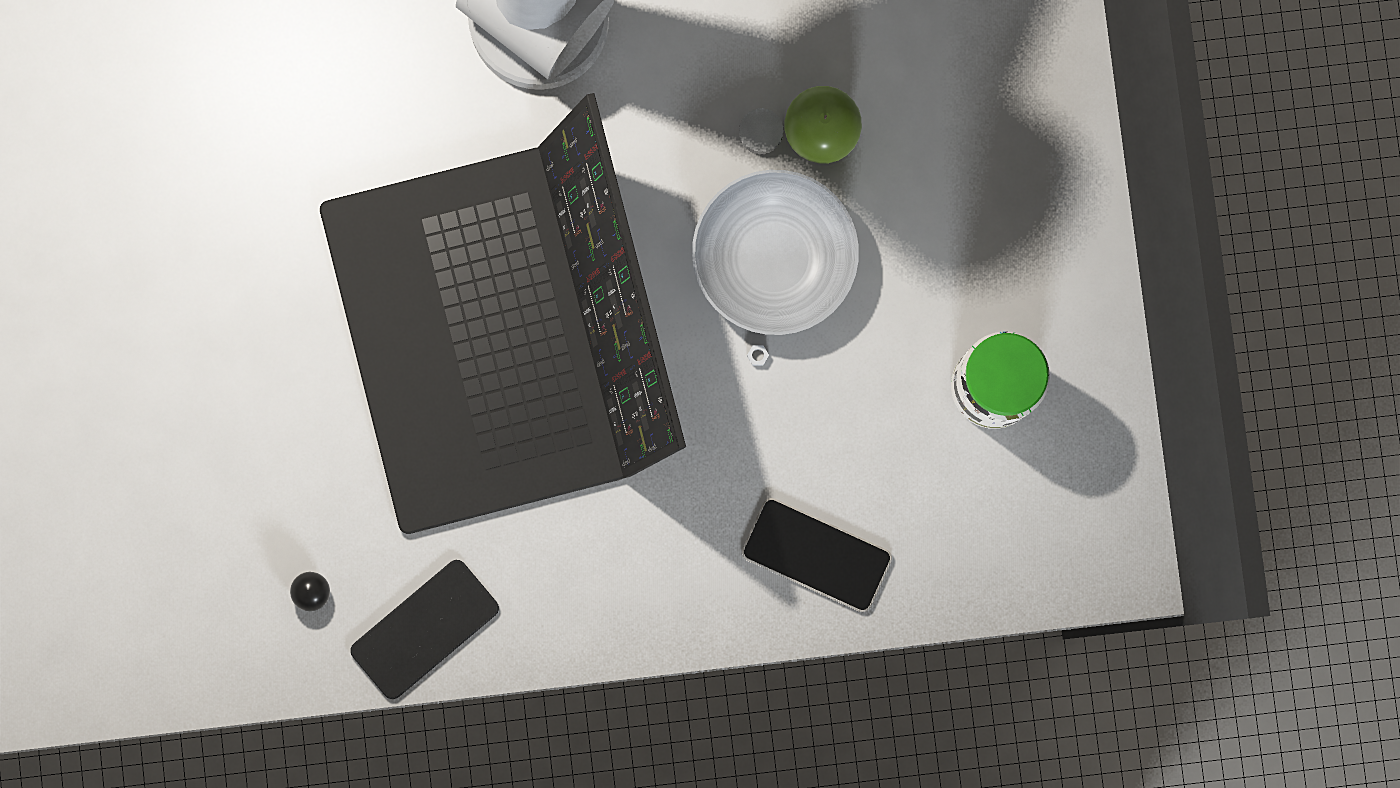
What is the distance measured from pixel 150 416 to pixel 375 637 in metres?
0.321

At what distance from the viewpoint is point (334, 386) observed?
3109 millimetres

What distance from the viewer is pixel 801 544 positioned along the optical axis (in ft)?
10.148

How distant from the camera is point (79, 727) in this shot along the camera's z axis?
120.97 inches

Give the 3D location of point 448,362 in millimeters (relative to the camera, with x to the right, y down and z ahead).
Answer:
(-254, -32, 3101)

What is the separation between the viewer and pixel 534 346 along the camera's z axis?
10.181 ft

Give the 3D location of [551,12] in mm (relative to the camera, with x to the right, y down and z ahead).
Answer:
(-143, -368, 2954)

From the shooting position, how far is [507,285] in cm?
310.9

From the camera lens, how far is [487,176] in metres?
3.120

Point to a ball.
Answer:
[310,591]

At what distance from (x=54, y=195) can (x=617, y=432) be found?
0.625m

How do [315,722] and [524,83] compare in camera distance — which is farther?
[315,722]

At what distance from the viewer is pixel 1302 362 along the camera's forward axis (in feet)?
13.349

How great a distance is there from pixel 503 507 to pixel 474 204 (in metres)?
0.310

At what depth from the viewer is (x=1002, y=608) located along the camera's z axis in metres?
3.098

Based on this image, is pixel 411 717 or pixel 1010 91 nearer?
pixel 1010 91

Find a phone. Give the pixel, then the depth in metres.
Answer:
[424, 629], 3.079 metres

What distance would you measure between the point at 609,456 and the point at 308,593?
1.084ft
